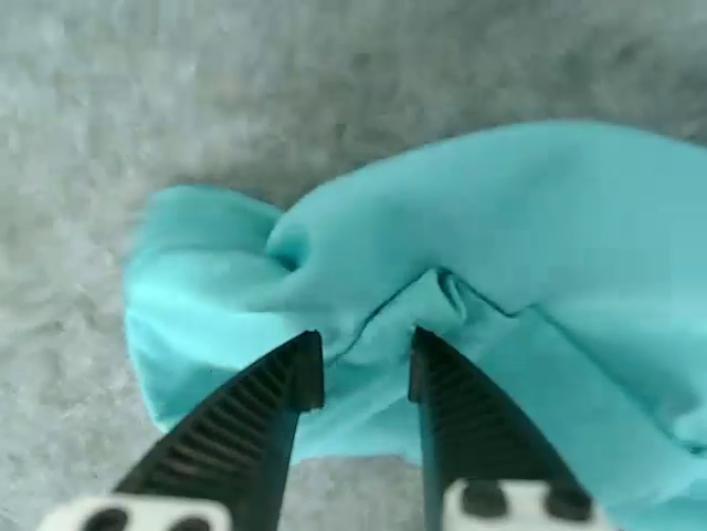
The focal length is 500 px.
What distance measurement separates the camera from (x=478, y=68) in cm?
14.1

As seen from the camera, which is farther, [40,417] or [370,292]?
[40,417]

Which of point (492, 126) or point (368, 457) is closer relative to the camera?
point (492, 126)

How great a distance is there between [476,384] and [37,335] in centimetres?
14.0

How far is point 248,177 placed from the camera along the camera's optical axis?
0.15 m

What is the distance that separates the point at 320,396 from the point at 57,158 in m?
0.10

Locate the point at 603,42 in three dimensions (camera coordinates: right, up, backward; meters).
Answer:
(0.070, 0.062, -0.139)

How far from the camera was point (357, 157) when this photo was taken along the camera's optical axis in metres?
0.15

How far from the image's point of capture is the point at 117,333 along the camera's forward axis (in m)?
0.16

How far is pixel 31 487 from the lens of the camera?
180 millimetres

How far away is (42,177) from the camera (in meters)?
0.15

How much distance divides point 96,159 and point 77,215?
0.060ft

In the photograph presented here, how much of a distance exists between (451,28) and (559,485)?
116 millimetres

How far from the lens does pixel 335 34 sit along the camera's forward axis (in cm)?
13.7

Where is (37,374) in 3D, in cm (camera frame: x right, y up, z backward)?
(-10.5, -3.6, -16.6)

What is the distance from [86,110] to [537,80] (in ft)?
0.42

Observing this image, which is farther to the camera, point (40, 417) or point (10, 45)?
point (40, 417)

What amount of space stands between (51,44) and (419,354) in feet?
0.42

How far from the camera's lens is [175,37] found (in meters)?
0.14

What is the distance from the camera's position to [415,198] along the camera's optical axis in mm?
135

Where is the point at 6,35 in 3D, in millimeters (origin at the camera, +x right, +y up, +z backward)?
(-94, 63, -135)
